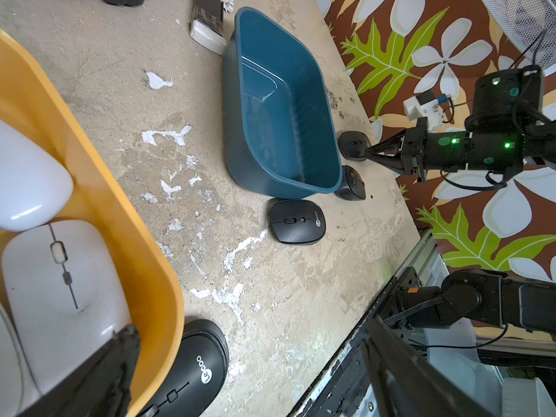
Suppose a robot drags the yellow bin at x=8, y=71 a little to the left. Relative to the image, is that toward the centre or away from the centre?
A) away from the centre
B) toward the centre

A

Would it be wrong to say the white mice at x=68, y=304 is in the right half of the picture?
A) no
B) yes

B

With two side-by-side cameras at this spot, which would have the bigger pixel offset between views: the black mice at x=297, y=225 or the white mice at x=68, y=304?
A) the white mice
B) the black mice

A

In a depth map where nearer surfaces are rendered brighter, which of the black mice at x=297, y=225 or the white mice at x=68, y=304 would appear darker?
A) the black mice
B) the white mice

A

If the picture were mirrored horizontally, on which side of the white mice at x=68, y=304 would the black mice at x=297, y=225 show up, left or right?
A) left
B) right

A

